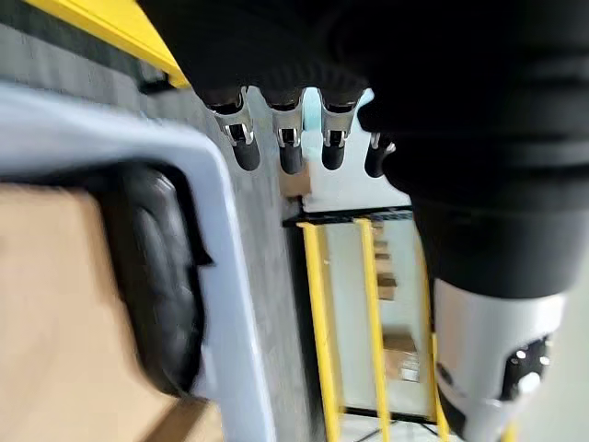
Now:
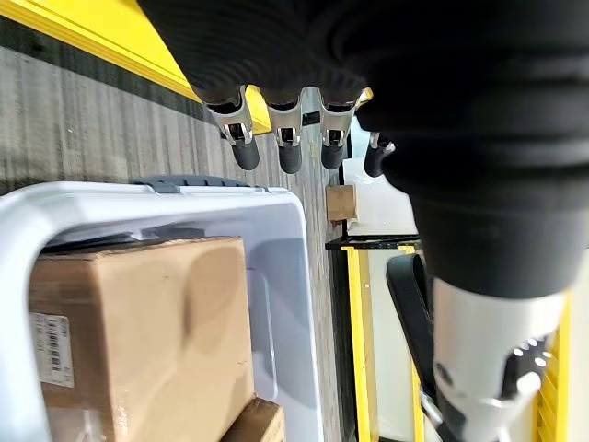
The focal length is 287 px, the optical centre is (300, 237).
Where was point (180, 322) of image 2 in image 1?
out of view
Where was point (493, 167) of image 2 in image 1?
on the gripper
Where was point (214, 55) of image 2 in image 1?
on the gripper
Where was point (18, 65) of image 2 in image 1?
out of view
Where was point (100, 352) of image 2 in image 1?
out of view
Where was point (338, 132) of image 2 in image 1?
on the gripper
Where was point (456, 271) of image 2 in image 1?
on the gripper
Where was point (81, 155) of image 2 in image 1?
out of view
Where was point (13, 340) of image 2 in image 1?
out of view
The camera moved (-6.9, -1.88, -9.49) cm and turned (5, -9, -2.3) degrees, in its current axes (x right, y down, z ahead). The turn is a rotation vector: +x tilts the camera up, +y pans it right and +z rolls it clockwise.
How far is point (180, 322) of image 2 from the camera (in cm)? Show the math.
Match in image 1: out of view, so can't triangulate
Depth ≈ 31.7 cm
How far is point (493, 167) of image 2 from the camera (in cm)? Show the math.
Match in image 1: it moves with the camera, so can't triangulate
Depth ≈ 5.1 cm
